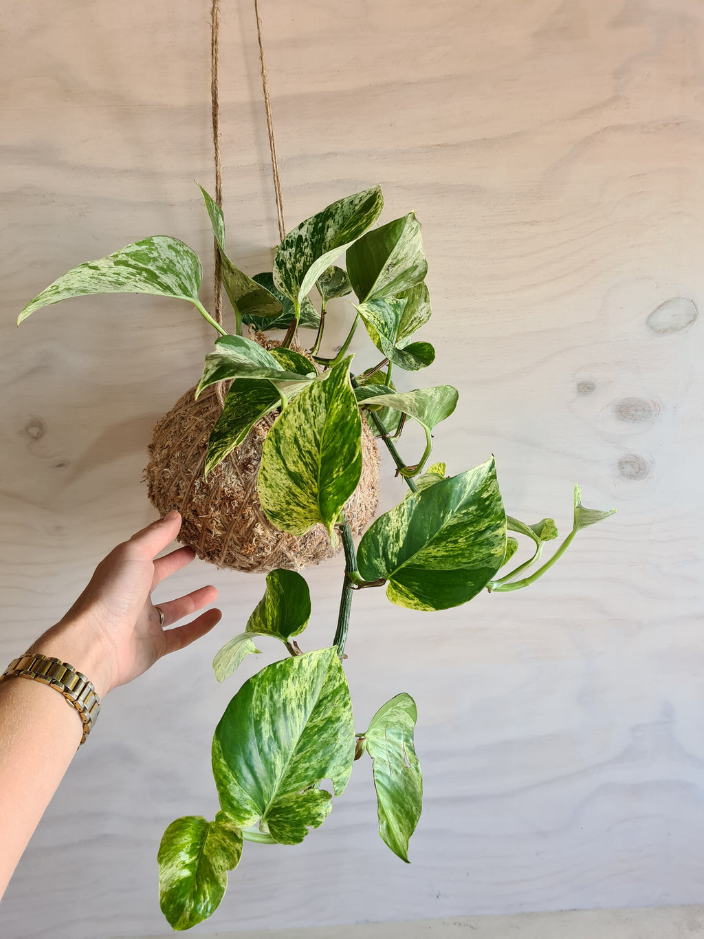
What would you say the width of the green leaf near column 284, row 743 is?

10 centimetres

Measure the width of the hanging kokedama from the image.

35 centimetres

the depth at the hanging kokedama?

60 centimetres

